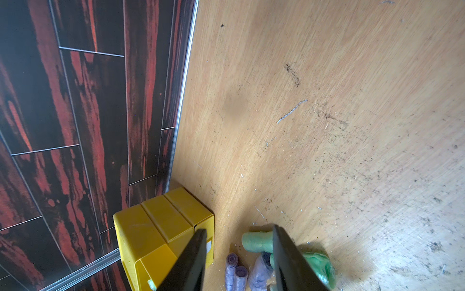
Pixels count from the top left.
Question: how far ahead of the gripper tips is the small green roll at x=257, y=241 along its axis
(in cm)
Answer: I'd say 16.7 centimetres.

Question: How much should the claw move across and up or down to aim at the small green roll at x=257, y=241 (cm)?
Answer: Move 4.6 centimetres to the right and 24.8 centimetres down.

